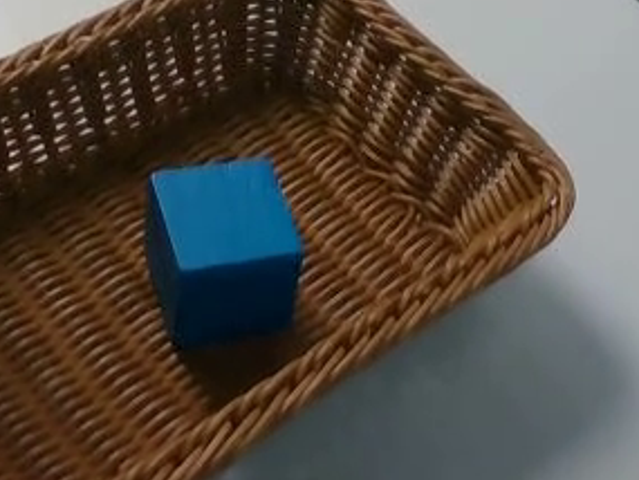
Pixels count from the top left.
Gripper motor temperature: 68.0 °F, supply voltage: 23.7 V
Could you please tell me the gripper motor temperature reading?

68.0 °F

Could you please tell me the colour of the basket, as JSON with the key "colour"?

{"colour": "brown"}

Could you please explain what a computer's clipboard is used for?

It temporarily holds copied or cut data so that it can be pasted elsewhere.

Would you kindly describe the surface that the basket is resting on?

A plain, pale surface

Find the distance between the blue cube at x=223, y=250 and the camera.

roughly 512 mm

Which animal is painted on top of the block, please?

None; its top is plain blue.

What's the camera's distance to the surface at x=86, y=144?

roughly 592 mm

